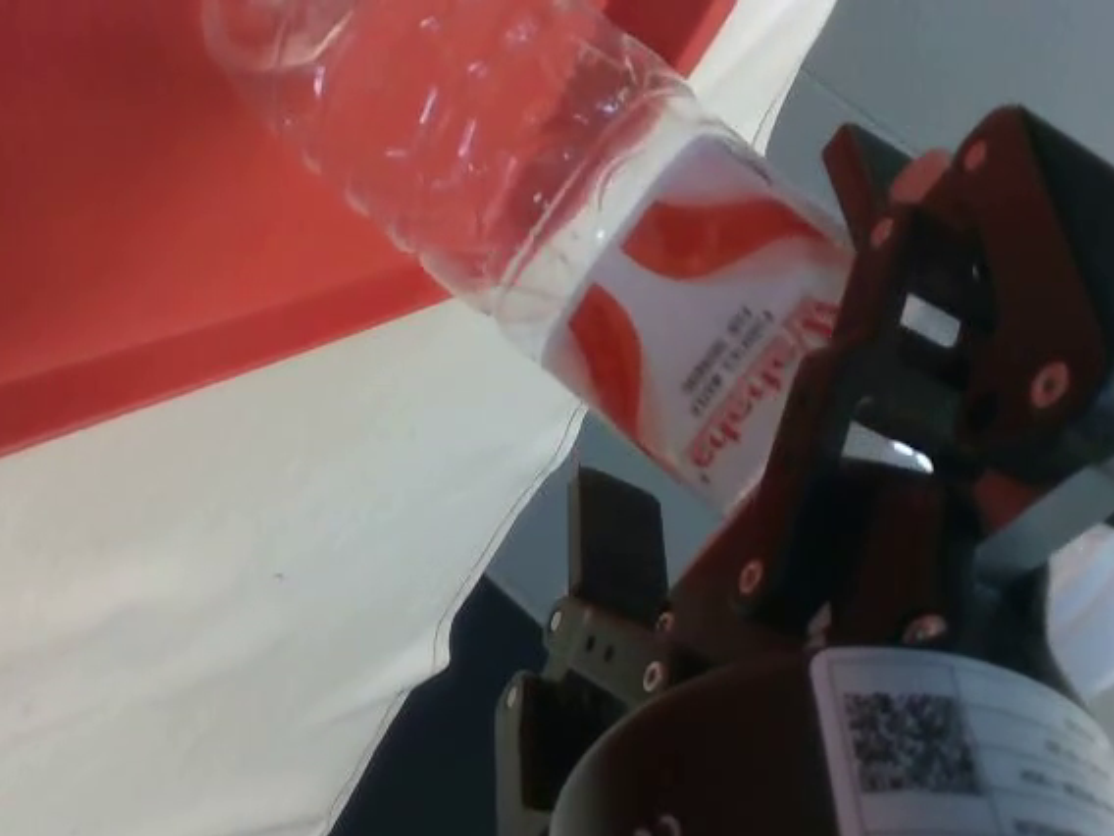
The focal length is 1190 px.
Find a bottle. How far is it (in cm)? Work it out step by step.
Location: (522, 146)
Opposite edges: (444, 285), (645, 47)
Apparent size = sqrt((645 - 444)^2 + (285 - 47)^2) = 312 px
Real size ≈ 6.0 cm
Distance = focal length * real size / apparent size = 1190 * 6.0 / 312 = 22.9 cm
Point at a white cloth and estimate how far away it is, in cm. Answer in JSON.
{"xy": [208, 587], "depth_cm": 48.2}
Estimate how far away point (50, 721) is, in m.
0.45
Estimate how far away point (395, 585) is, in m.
0.70
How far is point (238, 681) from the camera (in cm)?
59.0
